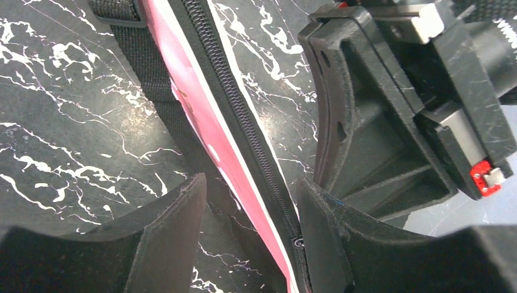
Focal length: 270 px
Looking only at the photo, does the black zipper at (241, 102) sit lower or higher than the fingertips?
higher
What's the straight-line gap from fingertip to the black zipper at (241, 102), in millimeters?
45 millimeters
